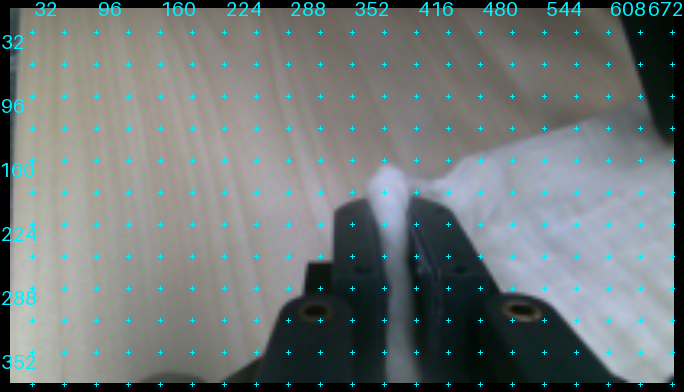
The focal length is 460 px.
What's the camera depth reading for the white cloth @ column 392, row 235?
Maybe 9.5 centimeters.
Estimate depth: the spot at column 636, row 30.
Depth: 10.0 centimeters.
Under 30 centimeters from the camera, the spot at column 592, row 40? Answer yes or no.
Yes
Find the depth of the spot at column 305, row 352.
Its depth is about 6.1 centimeters.
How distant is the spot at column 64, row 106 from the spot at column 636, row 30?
approx 15.9 centimeters
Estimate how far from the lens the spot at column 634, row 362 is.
Maybe 9.8 centimeters.
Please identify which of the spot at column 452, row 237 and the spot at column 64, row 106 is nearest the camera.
It looks like the spot at column 452, row 237 is nearer.
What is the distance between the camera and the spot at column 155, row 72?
The spot at column 155, row 72 sits about 15.0 centimeters away.
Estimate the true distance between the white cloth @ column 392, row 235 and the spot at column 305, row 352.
Around 3.9 centimeters.
